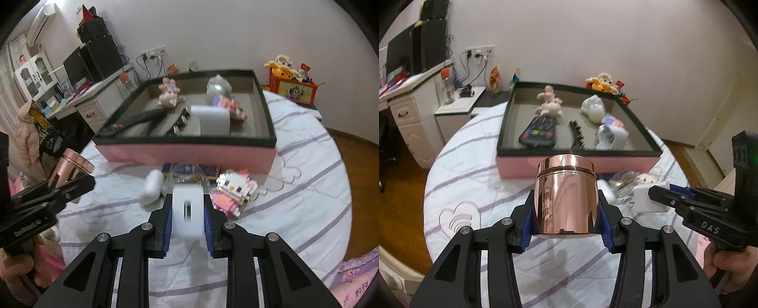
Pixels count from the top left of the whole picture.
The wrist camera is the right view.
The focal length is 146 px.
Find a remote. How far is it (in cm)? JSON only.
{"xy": [538, 131], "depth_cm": 18.9}
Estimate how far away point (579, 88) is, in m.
0.35
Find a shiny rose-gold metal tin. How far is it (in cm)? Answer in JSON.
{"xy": [565, 196], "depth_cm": 8.1}
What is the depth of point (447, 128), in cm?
77.2
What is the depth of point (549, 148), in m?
0.17
